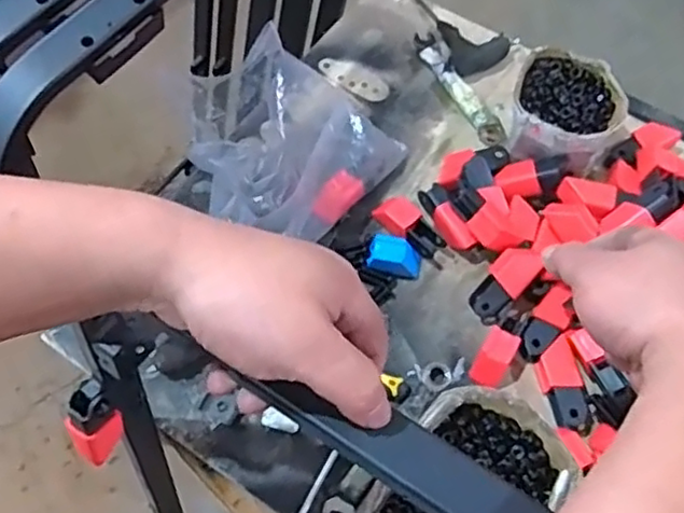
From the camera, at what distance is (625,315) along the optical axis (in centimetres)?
36.7

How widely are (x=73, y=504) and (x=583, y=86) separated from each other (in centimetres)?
117.5

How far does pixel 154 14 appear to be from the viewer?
20.09 inches

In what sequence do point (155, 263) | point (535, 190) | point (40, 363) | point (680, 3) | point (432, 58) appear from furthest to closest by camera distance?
point (680, 3), point (40, 363), point (432, 58), point (535, 190), point (155, 263)

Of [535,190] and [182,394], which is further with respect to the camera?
[535,190]

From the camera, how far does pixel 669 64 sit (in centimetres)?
211.4

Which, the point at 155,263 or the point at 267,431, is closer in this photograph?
the point at 155,263

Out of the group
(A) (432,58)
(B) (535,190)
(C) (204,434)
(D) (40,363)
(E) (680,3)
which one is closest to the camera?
(C) (204,434)

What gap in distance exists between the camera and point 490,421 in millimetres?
616

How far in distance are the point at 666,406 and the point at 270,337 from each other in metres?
0.18

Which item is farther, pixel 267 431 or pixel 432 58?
pixel 432 58

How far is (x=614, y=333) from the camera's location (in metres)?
0.37

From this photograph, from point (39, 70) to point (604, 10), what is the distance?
81.36 inches

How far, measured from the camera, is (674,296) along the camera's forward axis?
0.36 metres

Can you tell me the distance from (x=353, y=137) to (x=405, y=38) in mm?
202

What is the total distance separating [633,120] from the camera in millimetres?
819

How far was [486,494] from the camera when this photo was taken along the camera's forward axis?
0.32 metres

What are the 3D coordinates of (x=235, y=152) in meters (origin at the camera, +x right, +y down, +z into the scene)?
(-0.098, -0.096, 0.646)

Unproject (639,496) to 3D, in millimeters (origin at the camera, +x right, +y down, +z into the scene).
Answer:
(112, 90, 265)

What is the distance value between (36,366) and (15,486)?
0.24m

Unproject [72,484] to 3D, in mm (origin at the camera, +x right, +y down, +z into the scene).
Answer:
(-526, 445, 1369)

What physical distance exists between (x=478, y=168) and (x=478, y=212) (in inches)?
2.52

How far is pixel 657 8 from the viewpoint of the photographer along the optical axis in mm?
2148
